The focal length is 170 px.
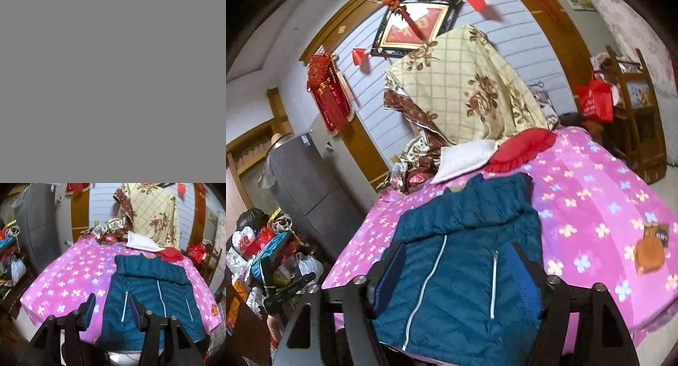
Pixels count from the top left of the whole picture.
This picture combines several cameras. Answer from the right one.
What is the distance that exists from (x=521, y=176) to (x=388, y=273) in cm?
52.5

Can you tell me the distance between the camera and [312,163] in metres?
1.226

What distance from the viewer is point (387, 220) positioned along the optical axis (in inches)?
37.24

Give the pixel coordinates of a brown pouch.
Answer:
(650, 253)

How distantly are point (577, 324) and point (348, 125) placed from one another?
6.368 ft

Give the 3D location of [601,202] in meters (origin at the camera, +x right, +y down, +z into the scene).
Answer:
(0.407, 0.007, 0.353)

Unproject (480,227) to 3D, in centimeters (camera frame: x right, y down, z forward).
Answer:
(7.9, 8.1, 49.0)

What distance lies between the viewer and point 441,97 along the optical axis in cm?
106.2

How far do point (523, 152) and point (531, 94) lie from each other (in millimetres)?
474

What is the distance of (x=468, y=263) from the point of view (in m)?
0.399

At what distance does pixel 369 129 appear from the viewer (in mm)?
1411

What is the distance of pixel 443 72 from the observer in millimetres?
946

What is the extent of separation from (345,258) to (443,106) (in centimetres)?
116.3

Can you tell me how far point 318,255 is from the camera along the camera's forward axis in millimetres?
1116

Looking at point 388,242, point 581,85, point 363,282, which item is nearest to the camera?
point 363,282

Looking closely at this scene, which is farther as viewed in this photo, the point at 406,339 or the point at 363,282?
the point at 406,339

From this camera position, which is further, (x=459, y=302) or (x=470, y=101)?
(x=470, y=101)

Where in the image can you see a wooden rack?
[633,112]

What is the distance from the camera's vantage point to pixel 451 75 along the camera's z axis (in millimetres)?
955
